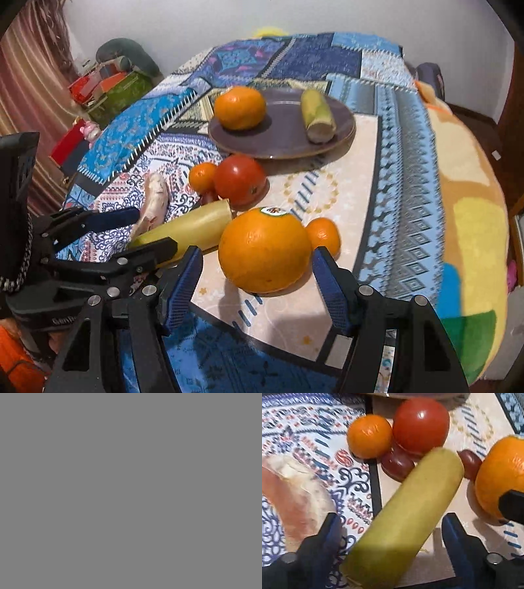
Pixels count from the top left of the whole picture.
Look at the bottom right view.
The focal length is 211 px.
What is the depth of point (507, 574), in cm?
6.1
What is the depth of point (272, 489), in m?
0.14
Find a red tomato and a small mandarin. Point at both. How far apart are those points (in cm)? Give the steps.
Red tomato: pixel (420, 425), depth ≈ 15.6 cm
Small mandarin: pixel (369, 435), depth ≈ 15.6 cm
Difference across the image ≈ 3.9 cm
Depth difference = 15.6 − 15.6 = 0.0 cm
Straight-line distance = √(difference across the image² + depth difference²) = √(3.9² + 0.0²) = 3.9 cm
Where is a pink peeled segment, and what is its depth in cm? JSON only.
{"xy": [292, 487], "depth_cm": 13.3}
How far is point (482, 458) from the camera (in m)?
0.18
